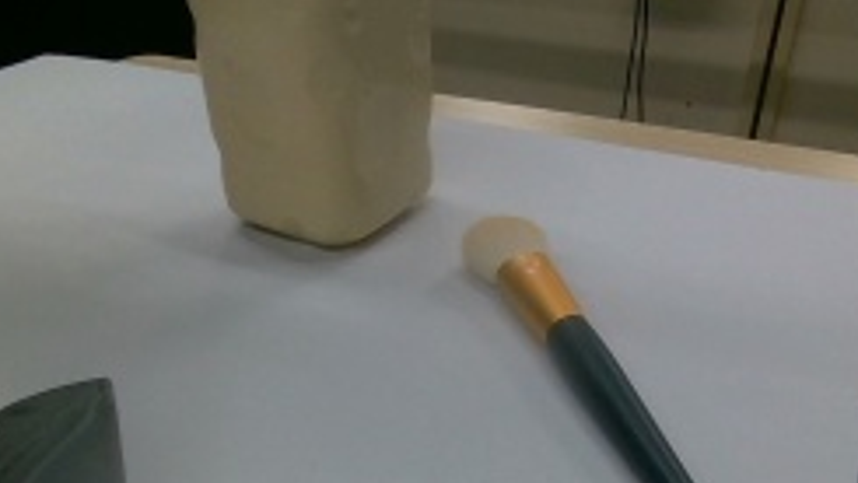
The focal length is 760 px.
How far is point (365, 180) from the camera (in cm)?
32.4
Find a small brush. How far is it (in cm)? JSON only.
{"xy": [597, 372], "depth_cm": 24.2}
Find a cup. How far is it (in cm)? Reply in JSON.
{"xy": [316, 92], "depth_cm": 29.3}
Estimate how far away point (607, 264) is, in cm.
32.3
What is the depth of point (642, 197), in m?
0.37
